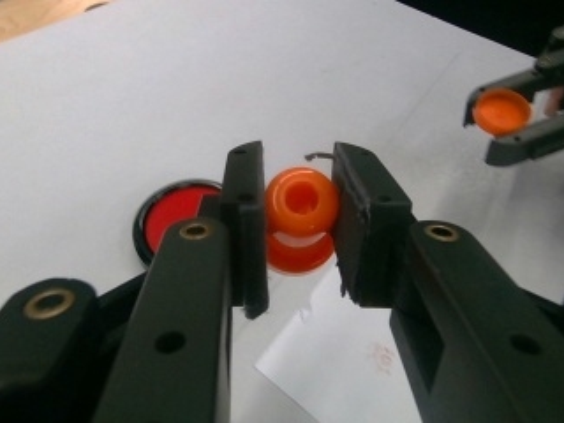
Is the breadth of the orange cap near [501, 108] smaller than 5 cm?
yes
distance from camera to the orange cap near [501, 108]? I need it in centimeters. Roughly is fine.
around 20 cm
